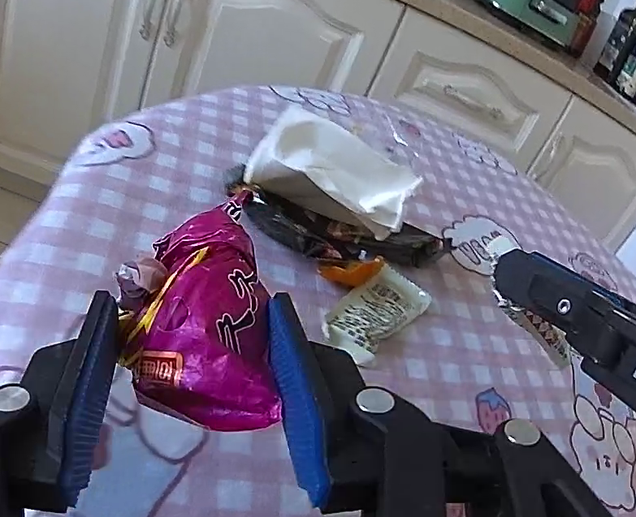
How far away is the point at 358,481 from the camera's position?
74 mm

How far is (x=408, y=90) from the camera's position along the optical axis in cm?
89.8

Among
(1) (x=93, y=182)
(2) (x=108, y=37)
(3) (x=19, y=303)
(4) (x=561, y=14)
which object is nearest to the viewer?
(3) (x=19, y=303)

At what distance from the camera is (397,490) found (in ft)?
0.22

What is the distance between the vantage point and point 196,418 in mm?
107

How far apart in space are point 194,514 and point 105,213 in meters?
0.15

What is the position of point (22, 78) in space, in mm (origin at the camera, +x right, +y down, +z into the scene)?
(-608, -371, 866)

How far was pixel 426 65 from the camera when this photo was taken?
0.86 m

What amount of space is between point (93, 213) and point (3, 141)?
0.98 m

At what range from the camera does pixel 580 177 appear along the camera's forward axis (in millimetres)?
1019

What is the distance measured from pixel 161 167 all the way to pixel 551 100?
2.901 feet

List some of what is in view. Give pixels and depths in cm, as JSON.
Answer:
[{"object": "worktop", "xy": [475, 384], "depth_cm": 26.8}]

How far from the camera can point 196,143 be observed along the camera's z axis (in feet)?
1.03

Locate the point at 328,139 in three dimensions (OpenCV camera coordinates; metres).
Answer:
(0.007, -0.064, 0.269)

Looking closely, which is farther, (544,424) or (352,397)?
(544,424)

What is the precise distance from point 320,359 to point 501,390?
8.35 inches

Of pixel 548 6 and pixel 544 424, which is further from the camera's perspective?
pixel 548 6

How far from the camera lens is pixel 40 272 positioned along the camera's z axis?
19.7 cm
